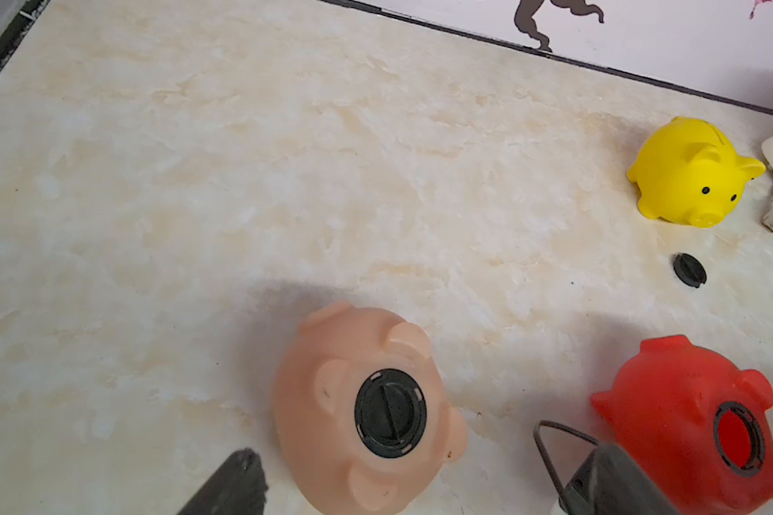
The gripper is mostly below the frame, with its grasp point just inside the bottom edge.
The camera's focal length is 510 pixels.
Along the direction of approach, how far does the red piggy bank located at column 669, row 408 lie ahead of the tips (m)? Around 0.186 meters
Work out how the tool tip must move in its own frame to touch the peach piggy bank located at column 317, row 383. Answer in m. Left 0.054 meters / down 0.116 meters / forward 0.133 meters
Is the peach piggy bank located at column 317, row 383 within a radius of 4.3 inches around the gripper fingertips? No
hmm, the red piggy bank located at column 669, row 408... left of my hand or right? Right
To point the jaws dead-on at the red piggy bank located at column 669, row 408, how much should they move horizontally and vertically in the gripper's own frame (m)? Right 0.172 meters / down 0.194 meters
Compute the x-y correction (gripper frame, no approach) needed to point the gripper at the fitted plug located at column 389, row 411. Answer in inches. Left 0.7 inches / down 5.7 inches
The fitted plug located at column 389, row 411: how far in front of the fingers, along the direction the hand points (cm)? Around 14.1 centimeters
